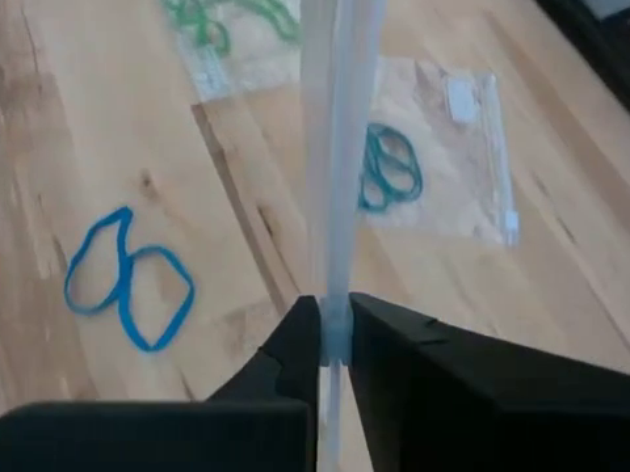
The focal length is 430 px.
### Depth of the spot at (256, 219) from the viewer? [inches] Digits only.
11.8

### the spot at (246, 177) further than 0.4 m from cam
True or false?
false

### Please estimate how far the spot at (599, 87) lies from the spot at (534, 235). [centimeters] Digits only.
17.9

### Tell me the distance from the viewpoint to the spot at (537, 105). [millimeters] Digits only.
381

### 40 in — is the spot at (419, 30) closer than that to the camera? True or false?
true

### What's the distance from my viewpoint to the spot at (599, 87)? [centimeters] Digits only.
40.2

